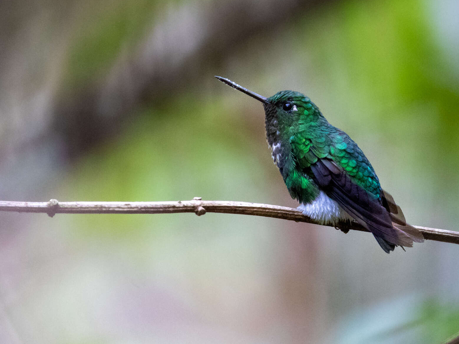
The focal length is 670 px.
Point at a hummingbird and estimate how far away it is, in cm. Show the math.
Position in the image: (328, 170)
Opposite edges: (216, 76), (403, 247)
Apparent span = √((403 − 216)² + (247 − 76)²) = 253 px
True span ≈ 9.0 cm
Depth = focal length × true span ÷ apparent span = 670 × 9.0 ÷ 253 = 23.8 cm
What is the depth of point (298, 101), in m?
0.25
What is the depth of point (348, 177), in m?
0.23
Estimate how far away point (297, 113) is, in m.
0.25
